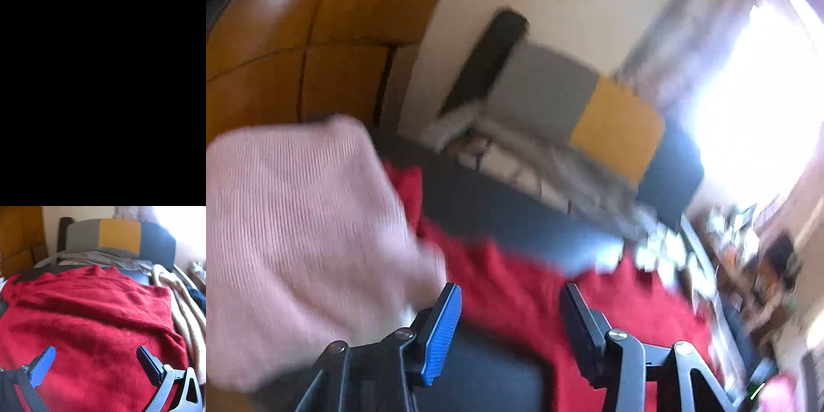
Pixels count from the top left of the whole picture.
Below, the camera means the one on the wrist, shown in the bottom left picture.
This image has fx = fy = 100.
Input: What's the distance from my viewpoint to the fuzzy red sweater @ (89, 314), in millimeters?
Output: 177 millimeters from the camera.
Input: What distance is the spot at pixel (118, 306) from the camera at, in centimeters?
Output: The camera is 18 centimeters from the spot at pixel (118, 306).
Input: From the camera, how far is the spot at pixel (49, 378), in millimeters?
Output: Around 93 millimeters.
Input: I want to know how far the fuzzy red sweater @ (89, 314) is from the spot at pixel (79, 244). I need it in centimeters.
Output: 96 centimeters
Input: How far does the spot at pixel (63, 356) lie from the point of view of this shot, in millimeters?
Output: It's 125 millimeters away.
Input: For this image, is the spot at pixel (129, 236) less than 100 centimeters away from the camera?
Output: Yes.
